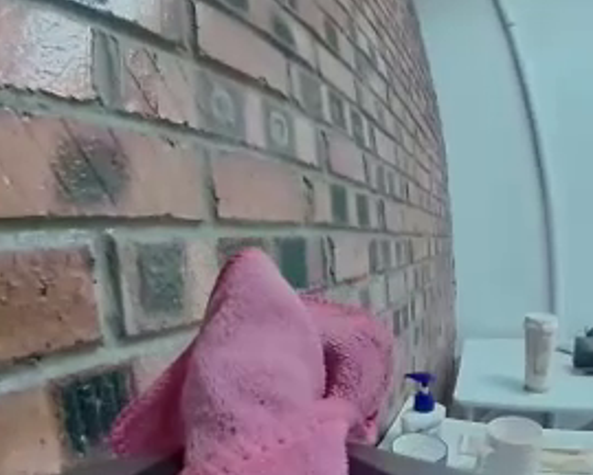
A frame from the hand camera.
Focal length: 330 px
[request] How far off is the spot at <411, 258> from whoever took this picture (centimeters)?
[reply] ~67.9 cm
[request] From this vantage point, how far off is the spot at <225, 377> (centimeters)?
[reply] ~7.6 cm
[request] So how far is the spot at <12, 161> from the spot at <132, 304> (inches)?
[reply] ~3.5 in
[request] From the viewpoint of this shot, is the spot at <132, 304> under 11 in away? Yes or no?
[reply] Yes
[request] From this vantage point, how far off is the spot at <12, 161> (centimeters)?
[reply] ~11.1 cm
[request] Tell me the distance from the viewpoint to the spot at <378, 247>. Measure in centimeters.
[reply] ~49.6 cm
